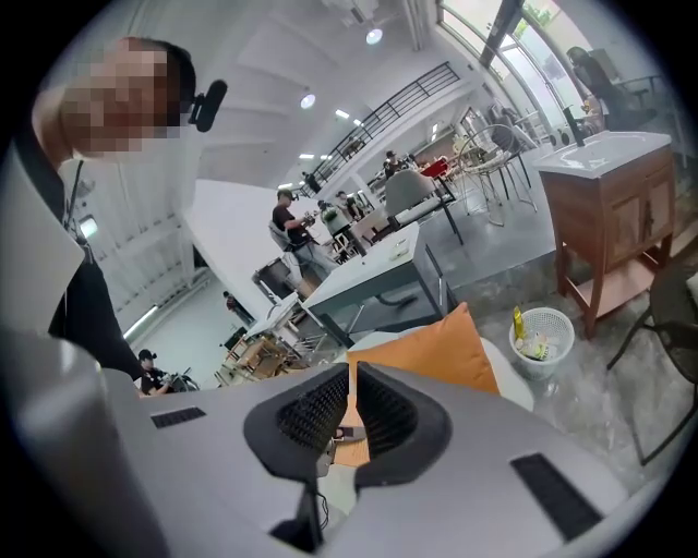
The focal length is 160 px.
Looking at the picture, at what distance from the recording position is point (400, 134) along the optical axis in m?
4.119

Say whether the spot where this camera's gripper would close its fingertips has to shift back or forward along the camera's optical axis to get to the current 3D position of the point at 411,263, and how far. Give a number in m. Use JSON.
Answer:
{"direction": "forward", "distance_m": 0.434}

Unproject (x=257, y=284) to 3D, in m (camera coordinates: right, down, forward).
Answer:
(-1.349, 0.074, 2.142)

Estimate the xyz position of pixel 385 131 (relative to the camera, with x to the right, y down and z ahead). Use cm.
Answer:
(103.4, -478.4, 419.0)

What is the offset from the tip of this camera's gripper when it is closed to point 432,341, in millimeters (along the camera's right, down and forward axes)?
(245, 134, 345)

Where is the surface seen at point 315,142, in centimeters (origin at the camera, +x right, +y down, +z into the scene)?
(-147.1, -539.3, 526.7)

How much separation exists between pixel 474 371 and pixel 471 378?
0.080ft

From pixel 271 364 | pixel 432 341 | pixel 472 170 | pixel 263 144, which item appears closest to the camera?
pixel 432 341

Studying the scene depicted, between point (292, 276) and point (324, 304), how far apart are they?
5.732 feet

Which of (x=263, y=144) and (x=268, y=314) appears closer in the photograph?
(x=268, y=314)

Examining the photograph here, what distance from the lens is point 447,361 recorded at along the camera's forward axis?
0.409 metres

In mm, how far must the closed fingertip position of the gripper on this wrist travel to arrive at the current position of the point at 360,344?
712

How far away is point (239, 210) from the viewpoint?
105.48 inches

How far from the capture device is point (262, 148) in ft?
14.324

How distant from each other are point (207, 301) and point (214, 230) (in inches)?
97.07

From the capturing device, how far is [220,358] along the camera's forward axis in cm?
315.6

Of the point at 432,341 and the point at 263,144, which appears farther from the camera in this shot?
the point at 263,144

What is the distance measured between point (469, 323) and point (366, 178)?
6580 millimetres

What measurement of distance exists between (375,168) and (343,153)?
140.6 centimetres

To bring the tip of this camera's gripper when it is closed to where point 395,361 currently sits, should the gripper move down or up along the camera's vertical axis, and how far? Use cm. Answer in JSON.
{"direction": "down", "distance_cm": 22.0}

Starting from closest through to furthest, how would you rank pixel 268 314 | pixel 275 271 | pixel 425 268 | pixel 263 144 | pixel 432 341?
pixel 432 341 < pixel 425 268 < pixel 268 314 < pixel 275 271 < pixel 263 144

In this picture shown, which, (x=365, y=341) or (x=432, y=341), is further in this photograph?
(x=365, y=341)

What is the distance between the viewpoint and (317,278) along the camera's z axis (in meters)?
2.666

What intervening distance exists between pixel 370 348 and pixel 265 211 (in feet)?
12.387

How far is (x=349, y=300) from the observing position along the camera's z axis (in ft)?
2.555

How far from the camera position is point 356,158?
5019 millimetres

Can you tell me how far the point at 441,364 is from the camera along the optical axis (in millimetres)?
416
